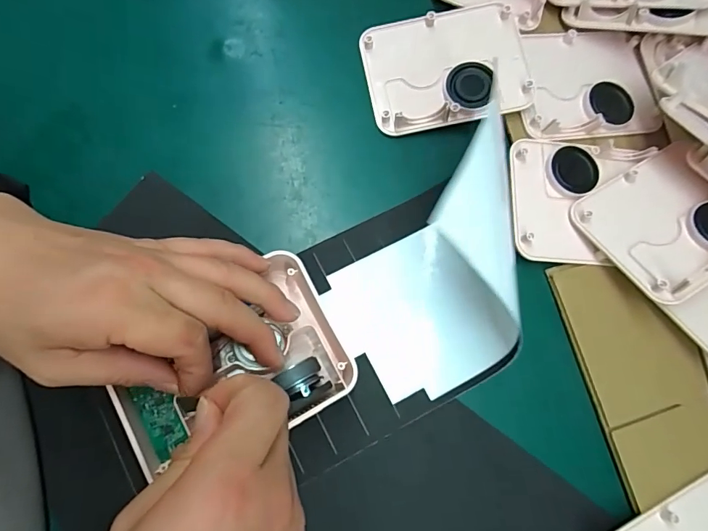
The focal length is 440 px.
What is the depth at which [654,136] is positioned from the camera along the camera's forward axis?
1.193 feet

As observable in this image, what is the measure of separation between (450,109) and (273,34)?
156 mm

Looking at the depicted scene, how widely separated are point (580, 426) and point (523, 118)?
23.1 centimetres

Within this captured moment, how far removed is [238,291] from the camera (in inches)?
9.55

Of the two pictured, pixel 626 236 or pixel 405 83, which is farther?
pixel 405 83

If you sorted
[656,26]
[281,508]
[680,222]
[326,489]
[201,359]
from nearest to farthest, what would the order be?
[281,508] < [201,359] < [326,489] < [680,222] < [656,26]

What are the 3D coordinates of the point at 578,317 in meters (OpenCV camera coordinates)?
(0.165, 0.038, 0.325)

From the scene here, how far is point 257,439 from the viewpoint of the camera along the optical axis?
17.6 centimetres

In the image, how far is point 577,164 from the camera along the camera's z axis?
34.3 centimetres

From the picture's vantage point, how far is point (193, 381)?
0.751 feet

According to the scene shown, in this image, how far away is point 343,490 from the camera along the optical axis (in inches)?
11.34

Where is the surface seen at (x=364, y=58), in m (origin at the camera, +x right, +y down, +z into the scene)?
(0.009, -0.169, 0.360)

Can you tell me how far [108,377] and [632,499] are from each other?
33.1cm

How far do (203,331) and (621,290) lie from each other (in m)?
0.29

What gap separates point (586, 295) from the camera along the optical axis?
0.33m

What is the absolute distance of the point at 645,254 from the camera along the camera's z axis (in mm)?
314

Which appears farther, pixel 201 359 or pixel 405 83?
pixel 405 83

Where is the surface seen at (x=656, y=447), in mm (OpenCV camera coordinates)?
(209, 126, 305)

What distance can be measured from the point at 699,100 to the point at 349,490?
368mm

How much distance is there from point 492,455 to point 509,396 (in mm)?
41

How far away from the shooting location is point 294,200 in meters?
0.33

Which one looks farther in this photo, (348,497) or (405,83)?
(405,83)

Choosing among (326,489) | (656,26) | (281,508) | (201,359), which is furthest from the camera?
(656,26)
